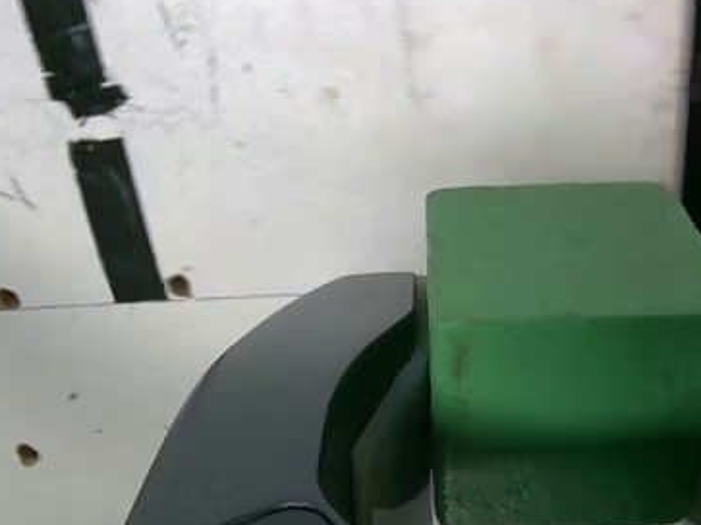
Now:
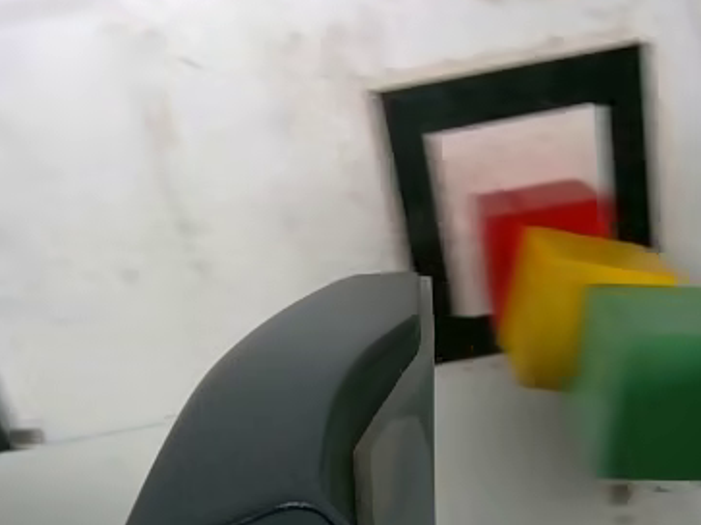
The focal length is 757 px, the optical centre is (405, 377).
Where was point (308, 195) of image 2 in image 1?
[577, 12]
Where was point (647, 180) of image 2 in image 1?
out of view
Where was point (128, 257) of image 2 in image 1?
[332, 72]
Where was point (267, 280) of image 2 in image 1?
[500, 124]
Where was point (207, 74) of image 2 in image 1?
out of view
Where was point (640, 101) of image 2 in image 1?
out of view
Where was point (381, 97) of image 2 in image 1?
out of view
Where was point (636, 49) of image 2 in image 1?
out of view
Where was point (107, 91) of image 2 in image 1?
out of view
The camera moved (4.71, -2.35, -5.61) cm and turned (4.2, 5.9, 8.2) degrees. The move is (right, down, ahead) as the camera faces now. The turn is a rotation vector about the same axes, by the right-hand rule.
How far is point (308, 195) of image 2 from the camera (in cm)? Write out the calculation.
In image 1: (577, 12)
Lens distortion: small
With the camera's turn undone = (577, 12) rotated by (-4.2, -5.9, -8.2) degrees = (446, 68)
Shift in x = 446 - 308 = 138 px
Pixels from centre = 446 - 405 = 41 px
Depth = (focal length · move right - pixels from centre · move ahead) / shift = (757 · 4.71 - 41 · (-5.61)) / 138 = (3565.47 - (-230.01)) / 138 = 3795.48 / 138 = 27.5 cm
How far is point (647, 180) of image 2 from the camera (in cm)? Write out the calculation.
In image 1: out of view, so can't triangulate
Estimated depth ≈ 27.3 cm
